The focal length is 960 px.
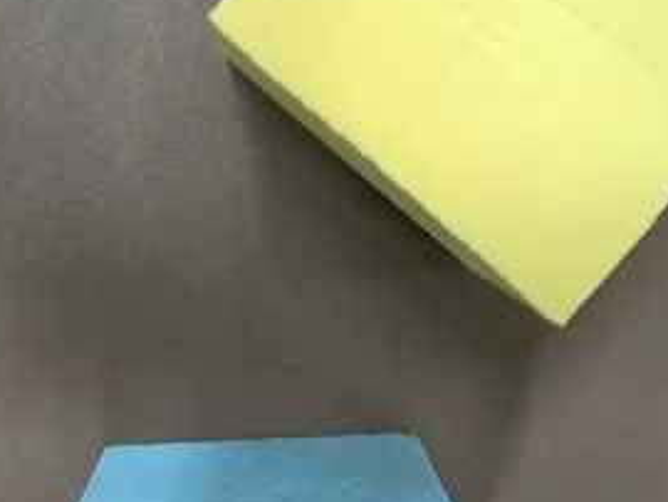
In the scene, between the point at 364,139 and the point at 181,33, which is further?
the point at 181,33

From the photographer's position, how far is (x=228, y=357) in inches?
7.11

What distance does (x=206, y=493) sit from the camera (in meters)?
0.15

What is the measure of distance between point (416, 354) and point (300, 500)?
4.6cm

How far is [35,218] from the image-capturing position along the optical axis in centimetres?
17.5

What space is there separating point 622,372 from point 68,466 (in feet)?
0.36

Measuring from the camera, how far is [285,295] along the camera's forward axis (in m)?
0.18

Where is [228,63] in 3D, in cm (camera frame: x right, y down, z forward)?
(-1.9, -3.4, 17.5)

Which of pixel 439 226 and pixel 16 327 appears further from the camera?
pixel 16 327

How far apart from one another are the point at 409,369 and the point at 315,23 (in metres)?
0.09

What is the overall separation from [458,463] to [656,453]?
0.130 ft

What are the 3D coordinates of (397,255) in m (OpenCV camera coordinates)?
(0.012, 0.001, 0.180)

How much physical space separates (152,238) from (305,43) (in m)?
0.07

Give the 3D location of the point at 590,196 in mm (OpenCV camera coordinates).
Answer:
(32, -7, 121)

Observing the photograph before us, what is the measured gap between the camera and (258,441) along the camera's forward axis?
0.18m

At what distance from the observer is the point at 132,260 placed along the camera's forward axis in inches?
6.99

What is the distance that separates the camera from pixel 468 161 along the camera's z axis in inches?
4.70

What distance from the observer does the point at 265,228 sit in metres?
0.18

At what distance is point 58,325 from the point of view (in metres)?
0.18

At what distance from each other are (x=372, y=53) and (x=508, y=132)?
0.76 inches

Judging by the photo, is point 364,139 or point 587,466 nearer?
point 364,139
